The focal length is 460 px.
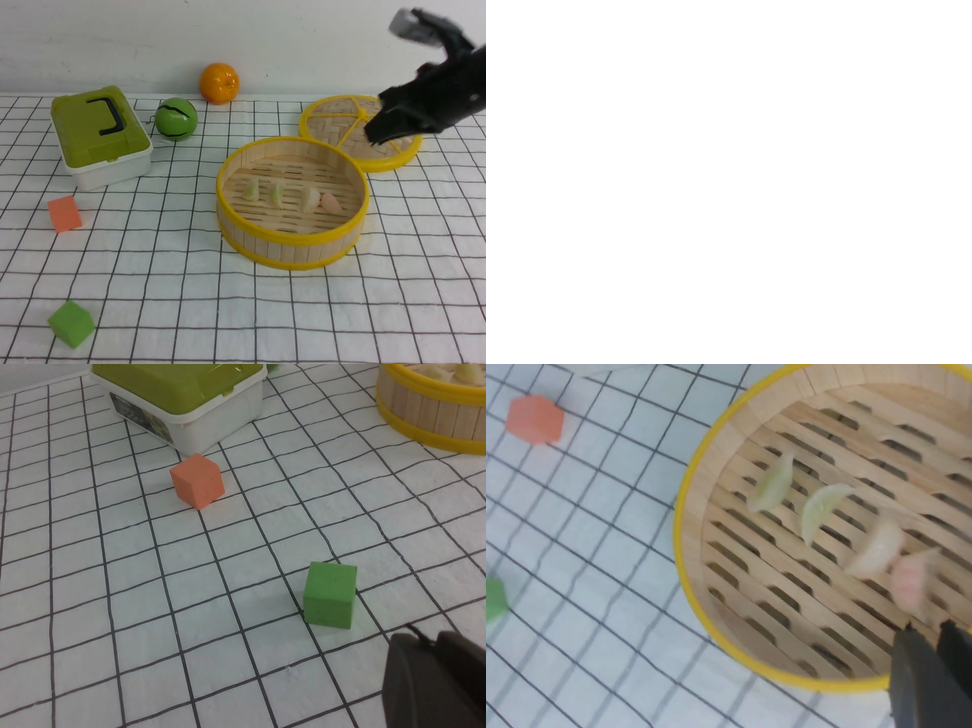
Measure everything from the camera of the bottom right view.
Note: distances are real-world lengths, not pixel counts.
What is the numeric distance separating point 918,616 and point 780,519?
0.112 meters

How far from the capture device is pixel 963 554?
26.2cm

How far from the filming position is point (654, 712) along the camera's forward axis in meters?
0.364

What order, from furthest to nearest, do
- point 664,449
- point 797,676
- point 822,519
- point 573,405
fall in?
point 573,405
point 664,449
point 822,519
point 797,676

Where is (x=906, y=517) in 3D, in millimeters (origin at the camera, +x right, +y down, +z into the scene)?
(110, -18, 280)

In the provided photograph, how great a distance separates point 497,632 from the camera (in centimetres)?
44.1

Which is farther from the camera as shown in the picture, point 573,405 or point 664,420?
point 573,405

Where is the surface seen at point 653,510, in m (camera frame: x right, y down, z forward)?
(-0.063, -0.029, 0.388)

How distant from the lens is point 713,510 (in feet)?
1.101

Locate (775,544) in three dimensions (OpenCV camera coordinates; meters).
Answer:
(0.033, -0.001, 0.323)

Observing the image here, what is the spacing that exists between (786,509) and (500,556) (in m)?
0.299

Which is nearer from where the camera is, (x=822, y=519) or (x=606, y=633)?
(x=822, y=519)

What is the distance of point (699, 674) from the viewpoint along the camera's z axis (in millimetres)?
354

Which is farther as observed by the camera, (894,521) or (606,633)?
(606,633)

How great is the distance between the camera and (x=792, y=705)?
0.323m

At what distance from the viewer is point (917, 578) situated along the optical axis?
26.6 centimetres

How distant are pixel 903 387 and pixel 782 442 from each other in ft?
0.285

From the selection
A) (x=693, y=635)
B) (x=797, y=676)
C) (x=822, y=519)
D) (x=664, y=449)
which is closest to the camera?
(x=797, y=676)

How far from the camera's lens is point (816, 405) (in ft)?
1.064

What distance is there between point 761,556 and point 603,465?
0.190 meters

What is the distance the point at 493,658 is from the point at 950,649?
440mm

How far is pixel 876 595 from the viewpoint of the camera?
10.96 inches

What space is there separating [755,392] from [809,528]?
97 millimetres
